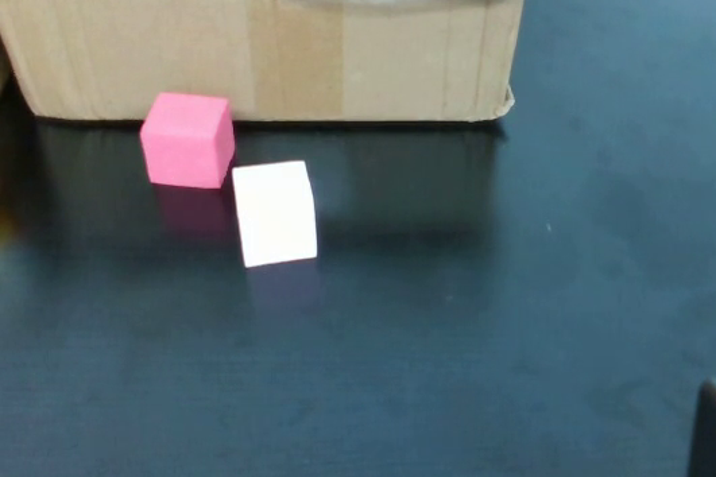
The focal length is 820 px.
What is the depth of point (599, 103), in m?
0.548
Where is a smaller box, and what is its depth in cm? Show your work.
Location: (186, 132)
Endpoints: (140, 136), (234, 145)
Apparent size = √((234 − 140)² + (145 − 136)²) = 94 px
Real size ≈ 5.3 cm
Distance from the camera = focal length × real size ÷ apparent size = 820 × 5.3 ÷ 94 = 46.2 cm
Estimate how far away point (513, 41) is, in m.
0.479
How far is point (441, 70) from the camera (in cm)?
48.9
